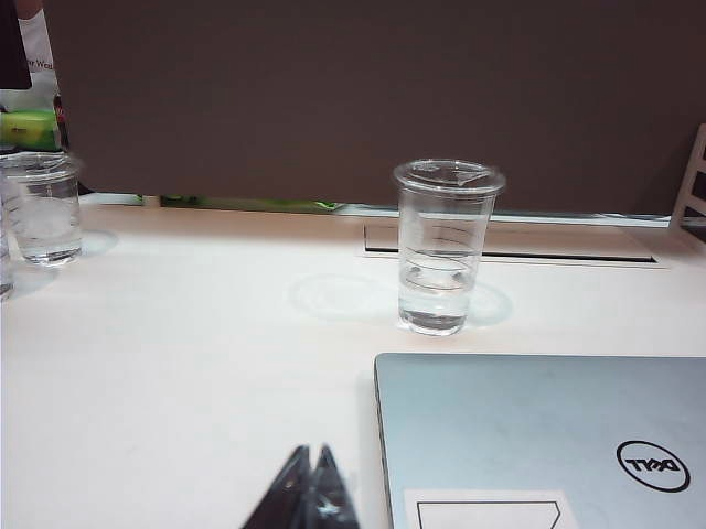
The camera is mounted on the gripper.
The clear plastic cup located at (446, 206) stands 14 cm high.
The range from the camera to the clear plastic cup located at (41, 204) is 53 cm.
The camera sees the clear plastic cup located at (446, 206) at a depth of 40 cm.
